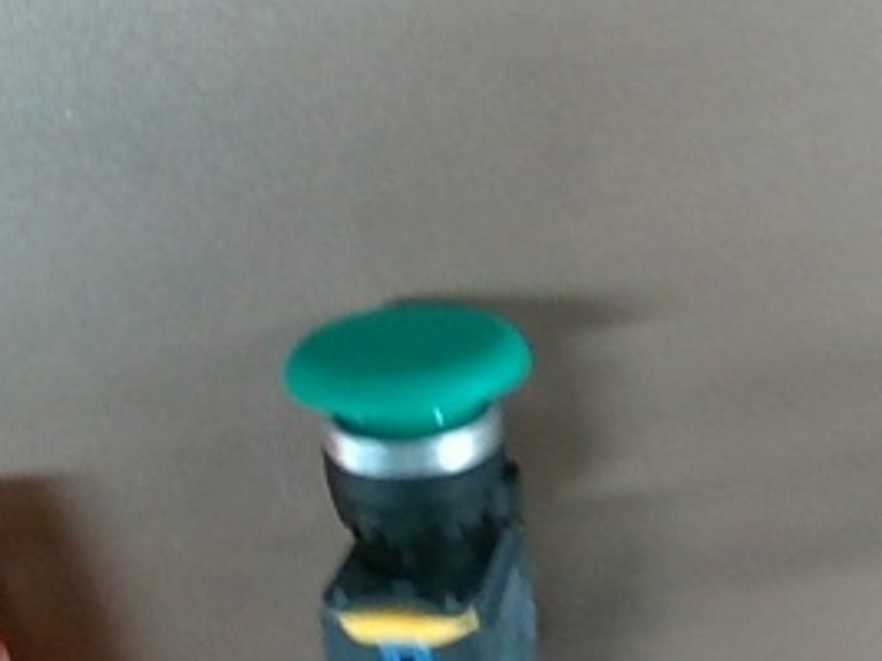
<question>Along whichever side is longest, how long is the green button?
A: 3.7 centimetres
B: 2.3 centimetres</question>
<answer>A</answer>
